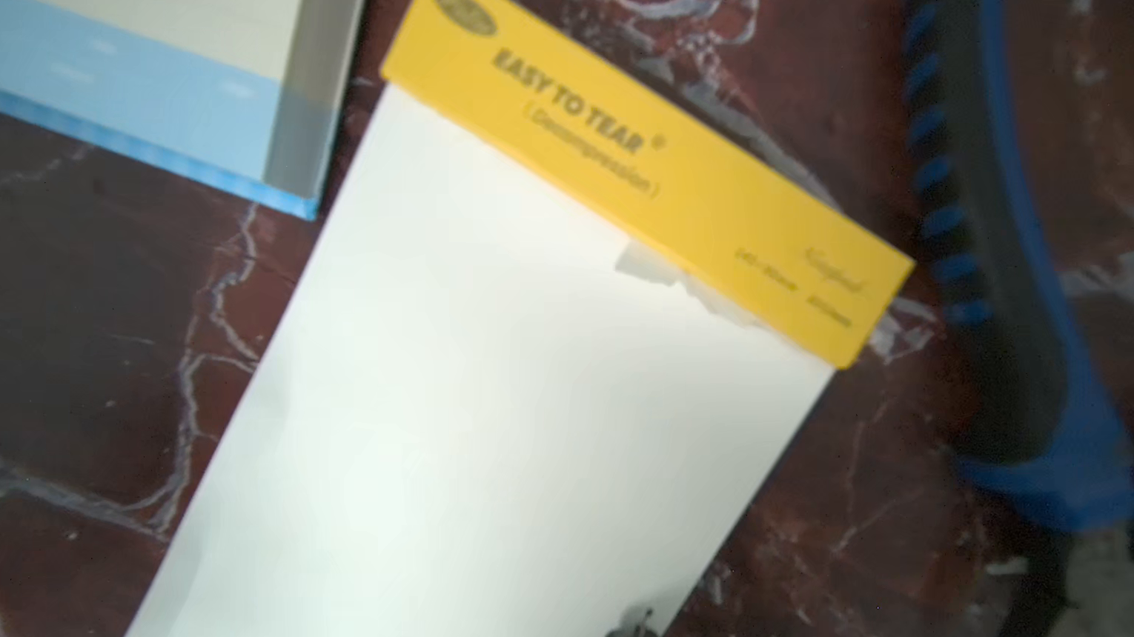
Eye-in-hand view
the yellow header estimated length	9.1 cm
the yellow header z-depth	8.3 cm
